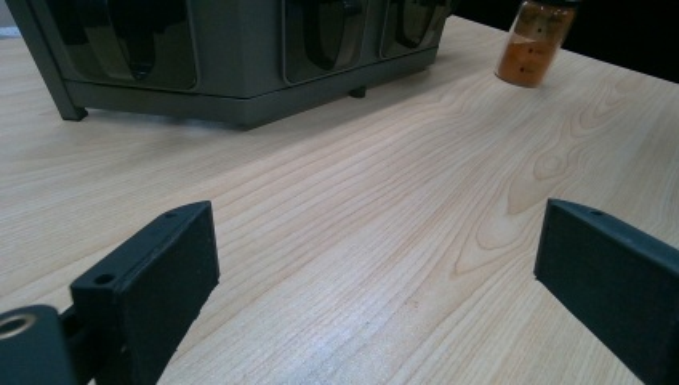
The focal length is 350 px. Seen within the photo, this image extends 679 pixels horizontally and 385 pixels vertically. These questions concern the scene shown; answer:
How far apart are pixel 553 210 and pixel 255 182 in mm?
175

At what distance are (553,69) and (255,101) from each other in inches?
16.21

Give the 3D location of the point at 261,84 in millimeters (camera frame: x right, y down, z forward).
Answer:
(-55, -76, 244)

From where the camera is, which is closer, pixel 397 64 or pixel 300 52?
pixel 300 52

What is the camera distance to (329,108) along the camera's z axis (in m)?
0.313

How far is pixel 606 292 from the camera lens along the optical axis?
0.075m

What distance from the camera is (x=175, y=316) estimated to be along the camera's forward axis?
7.5cm

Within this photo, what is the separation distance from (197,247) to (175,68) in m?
0.183

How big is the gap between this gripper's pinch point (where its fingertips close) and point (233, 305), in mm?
83

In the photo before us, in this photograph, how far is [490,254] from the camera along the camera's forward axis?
0.641ft

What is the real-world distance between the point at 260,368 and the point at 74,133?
220mm

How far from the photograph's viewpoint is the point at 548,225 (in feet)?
0.297

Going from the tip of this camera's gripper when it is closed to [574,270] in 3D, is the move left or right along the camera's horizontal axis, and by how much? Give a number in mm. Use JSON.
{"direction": "right", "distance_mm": 47}

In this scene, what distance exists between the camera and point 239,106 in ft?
0.799

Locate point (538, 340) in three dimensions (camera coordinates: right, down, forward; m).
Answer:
(0.091, 0.067, 0.157)

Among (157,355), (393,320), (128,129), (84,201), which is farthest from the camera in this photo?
(128,129)

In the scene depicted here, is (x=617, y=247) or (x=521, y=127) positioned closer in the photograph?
(x=617, y=247)

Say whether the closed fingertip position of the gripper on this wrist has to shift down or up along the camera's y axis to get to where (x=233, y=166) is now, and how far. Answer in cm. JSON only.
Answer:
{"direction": "up", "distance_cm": 2.6}

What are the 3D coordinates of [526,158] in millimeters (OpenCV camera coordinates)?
(151, -29, 281)

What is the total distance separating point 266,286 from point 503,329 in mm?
112

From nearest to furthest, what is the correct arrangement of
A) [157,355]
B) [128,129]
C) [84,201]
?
[157,355] < [84,201] < [128,129]

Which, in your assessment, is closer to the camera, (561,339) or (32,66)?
(561,339)

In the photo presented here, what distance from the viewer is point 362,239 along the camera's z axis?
195 millimetres

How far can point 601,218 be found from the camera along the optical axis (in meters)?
0.079

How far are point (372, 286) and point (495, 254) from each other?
0.077 meters

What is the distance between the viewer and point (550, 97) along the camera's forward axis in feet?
1.250

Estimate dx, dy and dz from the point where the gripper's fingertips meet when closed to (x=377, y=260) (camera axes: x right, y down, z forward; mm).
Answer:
(10, 28, 70)
